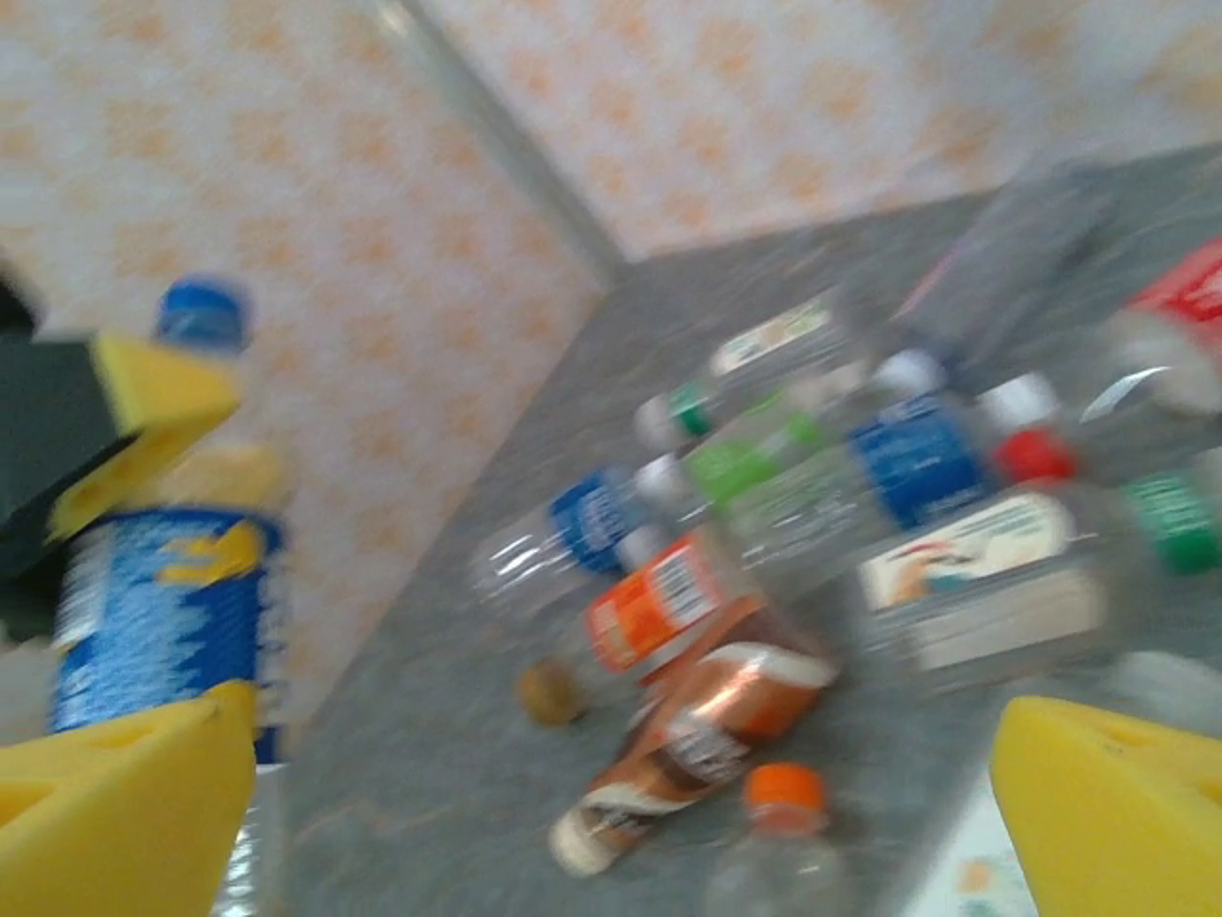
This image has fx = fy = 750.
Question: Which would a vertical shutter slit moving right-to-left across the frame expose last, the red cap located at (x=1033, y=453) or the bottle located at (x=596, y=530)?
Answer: the bottle

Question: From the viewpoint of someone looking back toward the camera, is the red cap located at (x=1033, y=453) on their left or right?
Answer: left

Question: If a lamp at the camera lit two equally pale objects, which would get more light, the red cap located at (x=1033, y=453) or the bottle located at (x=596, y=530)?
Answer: the red cap

